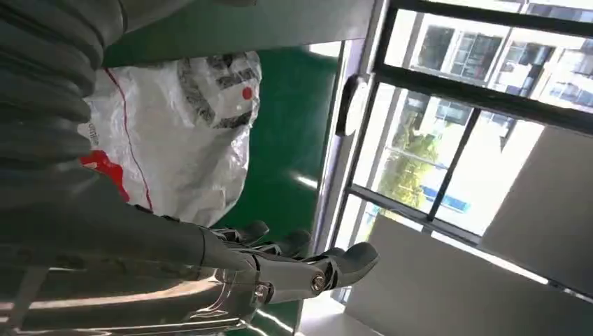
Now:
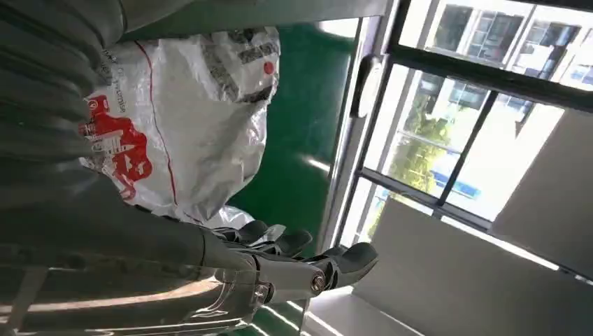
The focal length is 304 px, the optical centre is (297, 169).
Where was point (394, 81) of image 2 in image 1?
[380, 99]
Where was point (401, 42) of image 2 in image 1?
[386, 61]
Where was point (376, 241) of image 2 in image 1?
hidden
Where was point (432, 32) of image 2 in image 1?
[416, 51]
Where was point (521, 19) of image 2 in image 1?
[500, 39]
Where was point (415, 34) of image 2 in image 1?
[400, 53]
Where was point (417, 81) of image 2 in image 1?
[403, 99]
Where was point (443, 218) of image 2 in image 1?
[433, 234]
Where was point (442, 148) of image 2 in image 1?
[430, 164]
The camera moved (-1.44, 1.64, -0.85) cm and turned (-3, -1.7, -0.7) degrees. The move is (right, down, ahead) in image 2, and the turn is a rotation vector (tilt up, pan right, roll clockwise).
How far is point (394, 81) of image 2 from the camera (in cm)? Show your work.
Match in image 1: (380, 99)
Lens distortion: small
Without the rotation = (380, 99) rotated by (3, 1.7, 0.7) degrees = (392, 82)
Disparity in x = 392 - 394 = -2 px, too small to triangulate
Depth by eye ~ 367.9 cm
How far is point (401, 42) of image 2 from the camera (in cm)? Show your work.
Match in image 1: (386, 61)
Lens distortion: small
Without the rotation = (386, 61) rotated by (3, 1.7, 0.7) degrees = (399, 43)
Disparity in x = 399 - 401 = -2 px, too small to triangulate
Depth by eye ~ 344.4 cm
